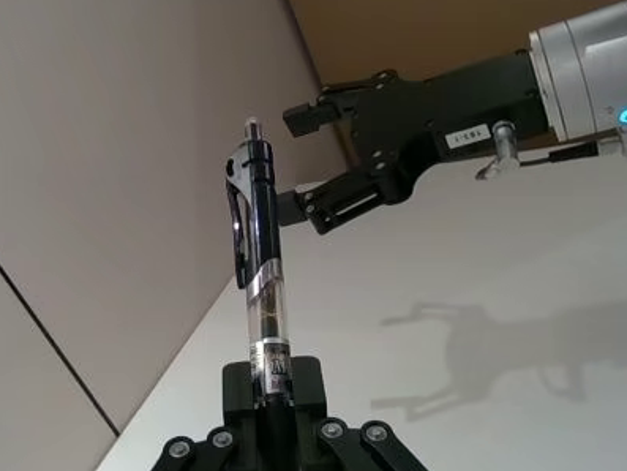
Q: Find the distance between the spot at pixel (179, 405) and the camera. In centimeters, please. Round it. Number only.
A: 57
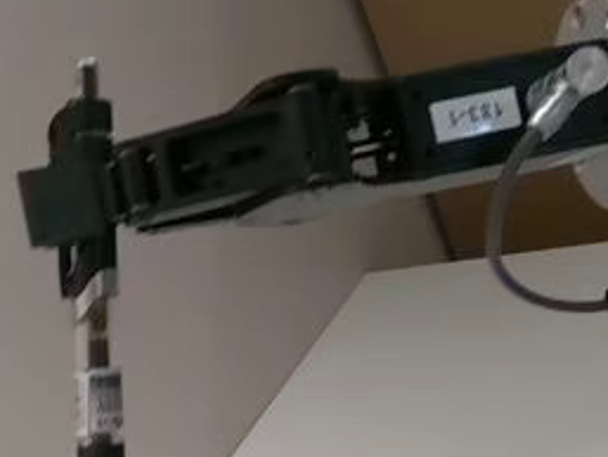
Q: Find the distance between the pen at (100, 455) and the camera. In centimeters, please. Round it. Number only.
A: 21
